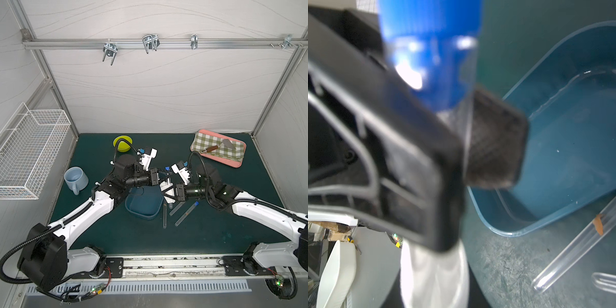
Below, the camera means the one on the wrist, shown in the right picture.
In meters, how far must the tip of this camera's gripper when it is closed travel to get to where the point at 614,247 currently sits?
0.209

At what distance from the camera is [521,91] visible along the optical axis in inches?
10.84

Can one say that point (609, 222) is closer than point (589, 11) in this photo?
Yes

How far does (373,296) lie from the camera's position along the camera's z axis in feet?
1.511

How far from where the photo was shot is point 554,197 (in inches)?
10.20

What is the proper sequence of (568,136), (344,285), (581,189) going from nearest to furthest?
(581,189)
(568,136)
(344,285)

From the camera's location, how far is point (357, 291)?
53.3cm

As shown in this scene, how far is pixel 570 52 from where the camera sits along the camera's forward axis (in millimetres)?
252

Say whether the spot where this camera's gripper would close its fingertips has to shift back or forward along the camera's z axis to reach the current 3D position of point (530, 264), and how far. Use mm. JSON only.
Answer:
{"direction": "forward", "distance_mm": 159}

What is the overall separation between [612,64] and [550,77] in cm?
6.7

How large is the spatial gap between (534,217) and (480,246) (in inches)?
3.99

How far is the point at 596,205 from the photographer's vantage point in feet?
0.758

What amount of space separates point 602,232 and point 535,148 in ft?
0.400

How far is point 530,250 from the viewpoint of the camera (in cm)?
25.9

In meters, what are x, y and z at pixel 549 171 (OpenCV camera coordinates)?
(0.120, 0.022, 0.273)

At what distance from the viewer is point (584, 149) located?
255 mm

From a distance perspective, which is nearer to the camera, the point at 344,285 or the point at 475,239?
the point at 475,239

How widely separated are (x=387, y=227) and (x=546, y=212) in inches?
9.91

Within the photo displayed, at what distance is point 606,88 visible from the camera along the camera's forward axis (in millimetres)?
258

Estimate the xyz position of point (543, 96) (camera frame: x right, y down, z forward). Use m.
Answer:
(0.122, -0.083, 0.294)

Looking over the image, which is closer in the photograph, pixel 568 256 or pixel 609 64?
pixel 568 256

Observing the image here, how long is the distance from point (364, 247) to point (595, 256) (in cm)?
65.8

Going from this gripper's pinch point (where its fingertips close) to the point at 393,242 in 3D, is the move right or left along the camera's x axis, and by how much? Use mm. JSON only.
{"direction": "left", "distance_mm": 186}

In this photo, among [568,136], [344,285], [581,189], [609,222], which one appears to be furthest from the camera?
[344,285]

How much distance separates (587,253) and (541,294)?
7.3 centimetres

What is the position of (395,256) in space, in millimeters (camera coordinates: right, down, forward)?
(-184, 260, 448)

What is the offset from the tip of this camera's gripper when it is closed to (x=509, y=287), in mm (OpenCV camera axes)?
(75, 125, 167)
